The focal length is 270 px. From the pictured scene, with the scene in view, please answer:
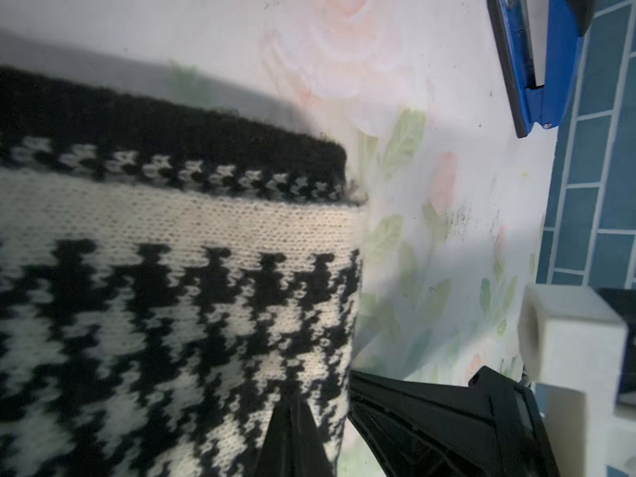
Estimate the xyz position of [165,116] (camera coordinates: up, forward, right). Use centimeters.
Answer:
(4.1, 9.2, -5.4)

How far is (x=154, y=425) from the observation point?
0.267 ft

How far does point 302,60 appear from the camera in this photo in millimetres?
129

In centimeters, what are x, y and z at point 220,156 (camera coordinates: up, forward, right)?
(2.9, 10.0, -3.8)

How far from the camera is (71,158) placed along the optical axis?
73mm

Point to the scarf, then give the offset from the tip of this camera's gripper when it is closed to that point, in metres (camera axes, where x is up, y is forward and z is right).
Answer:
(125, 289), offset (0.040, -0.016, -0.050)

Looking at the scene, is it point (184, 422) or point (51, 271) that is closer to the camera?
point (51, 271)

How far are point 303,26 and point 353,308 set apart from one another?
0.411ft

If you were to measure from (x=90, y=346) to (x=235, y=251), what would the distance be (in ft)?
0.16

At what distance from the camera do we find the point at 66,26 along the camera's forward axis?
7.5 cm

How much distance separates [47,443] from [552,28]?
1.225 ft

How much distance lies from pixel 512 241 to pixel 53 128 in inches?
16.85

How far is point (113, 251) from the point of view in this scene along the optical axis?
0.242ft

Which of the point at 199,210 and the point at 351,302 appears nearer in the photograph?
the point at 199,210

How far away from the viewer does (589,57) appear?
16.64 inches

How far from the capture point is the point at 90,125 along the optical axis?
77 mm

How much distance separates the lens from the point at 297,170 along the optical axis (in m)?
0.12
